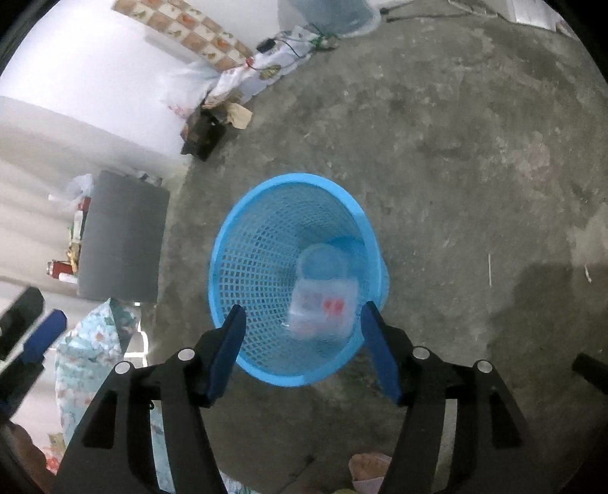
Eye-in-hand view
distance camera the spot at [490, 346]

27.7 centimetres

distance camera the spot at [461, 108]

35.4 centimetres

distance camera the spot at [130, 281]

81.7 centimetres

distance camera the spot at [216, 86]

75.2 centimetres

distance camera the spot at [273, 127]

65.9 centimetres

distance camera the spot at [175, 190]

99.0 centimetres

